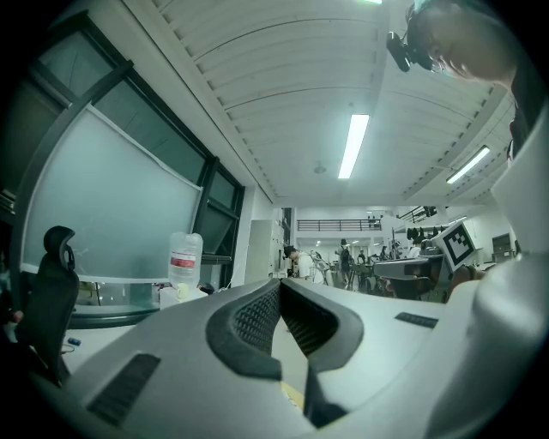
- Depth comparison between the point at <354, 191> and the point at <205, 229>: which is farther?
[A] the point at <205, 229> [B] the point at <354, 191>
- [B] the point at <354, 191>
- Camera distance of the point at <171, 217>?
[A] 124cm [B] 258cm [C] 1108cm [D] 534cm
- [A] 124cm
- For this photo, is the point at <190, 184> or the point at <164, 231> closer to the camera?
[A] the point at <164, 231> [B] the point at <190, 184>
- [A] the point at <164, 231>
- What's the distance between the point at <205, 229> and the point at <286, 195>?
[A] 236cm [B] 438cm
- [A] 236cm
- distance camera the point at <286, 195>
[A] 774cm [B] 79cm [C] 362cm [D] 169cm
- [C] 362cm
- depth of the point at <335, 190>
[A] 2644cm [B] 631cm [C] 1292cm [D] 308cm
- [D] 308cm
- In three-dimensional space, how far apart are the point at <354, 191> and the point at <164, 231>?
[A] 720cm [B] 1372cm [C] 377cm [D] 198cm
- [C] 377cm
